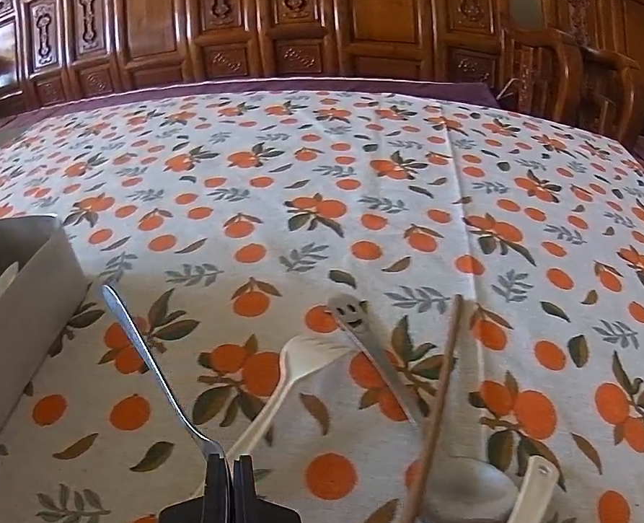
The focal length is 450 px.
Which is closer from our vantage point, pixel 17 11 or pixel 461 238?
pixel 461 238

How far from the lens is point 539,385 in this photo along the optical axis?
8.10 inches

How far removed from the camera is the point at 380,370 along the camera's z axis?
0.210m

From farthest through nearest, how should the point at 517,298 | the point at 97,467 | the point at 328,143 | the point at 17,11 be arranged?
1. the point at 17,11
2. the point at 328,143
3. the point at 517,298
4. the point at 97,467

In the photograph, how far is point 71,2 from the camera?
1.213 metres

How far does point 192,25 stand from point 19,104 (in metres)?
0.811

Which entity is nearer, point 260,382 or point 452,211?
point 260,382

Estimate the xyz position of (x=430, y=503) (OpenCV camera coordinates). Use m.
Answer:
(0.046, 0.089, 0.150)

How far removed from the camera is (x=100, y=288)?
0.884ft

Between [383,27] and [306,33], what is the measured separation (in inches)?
8.51

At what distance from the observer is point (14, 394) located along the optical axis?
19.0cm

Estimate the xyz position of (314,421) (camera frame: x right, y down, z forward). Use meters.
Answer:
(-0.002, 0.071, 0.189)

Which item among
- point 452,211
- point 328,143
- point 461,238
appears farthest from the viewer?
point 328,143

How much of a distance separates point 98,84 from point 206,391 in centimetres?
149.2

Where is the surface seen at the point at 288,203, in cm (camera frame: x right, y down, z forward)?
(-2.5, -4.5, 34.7)

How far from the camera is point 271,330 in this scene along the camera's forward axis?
235mm

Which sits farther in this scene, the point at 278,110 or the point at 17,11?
the point at 17,11

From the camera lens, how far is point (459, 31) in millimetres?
1078

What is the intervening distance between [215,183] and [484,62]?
3.389ft

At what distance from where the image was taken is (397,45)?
1133 millimetres

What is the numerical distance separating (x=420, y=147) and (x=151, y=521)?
1.361 ft

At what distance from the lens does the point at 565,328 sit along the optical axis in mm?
240

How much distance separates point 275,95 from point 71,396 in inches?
20.99
